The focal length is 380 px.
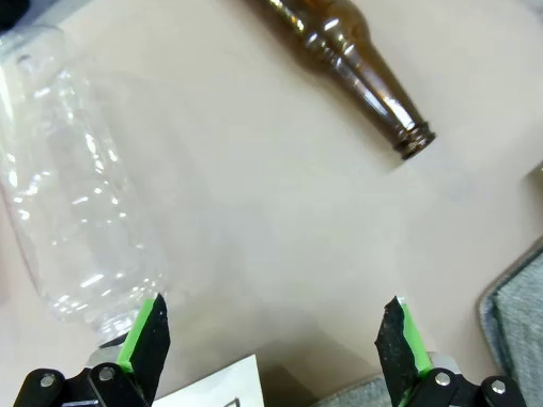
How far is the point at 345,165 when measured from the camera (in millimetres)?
238

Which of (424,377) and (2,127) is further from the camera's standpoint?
(2,127)

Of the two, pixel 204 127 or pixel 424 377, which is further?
pixel 204 127

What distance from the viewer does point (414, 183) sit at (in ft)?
0.762

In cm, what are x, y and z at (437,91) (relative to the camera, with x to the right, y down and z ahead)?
(11.2, -7.7, 23.8)

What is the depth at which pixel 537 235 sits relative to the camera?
0.218 meters

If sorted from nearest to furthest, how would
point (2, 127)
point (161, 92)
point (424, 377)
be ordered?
point (424, 377) < point (2, 127) < point (161, 92)

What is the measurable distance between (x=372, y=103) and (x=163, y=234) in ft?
0.509

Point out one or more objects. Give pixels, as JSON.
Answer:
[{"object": "clear plastic bottle", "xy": [64, 189]}]

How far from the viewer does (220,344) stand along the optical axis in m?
0.231

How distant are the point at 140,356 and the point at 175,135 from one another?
0.175 meters

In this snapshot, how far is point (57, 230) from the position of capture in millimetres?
203

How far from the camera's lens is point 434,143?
23.4 centimetres

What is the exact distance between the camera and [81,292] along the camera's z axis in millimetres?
200

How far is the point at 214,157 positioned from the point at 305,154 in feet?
0.192

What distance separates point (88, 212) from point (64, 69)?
0.098 metres

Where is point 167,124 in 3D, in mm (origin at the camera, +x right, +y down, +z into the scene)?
(-71, -55, 254)

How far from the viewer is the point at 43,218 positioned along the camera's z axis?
0.202m
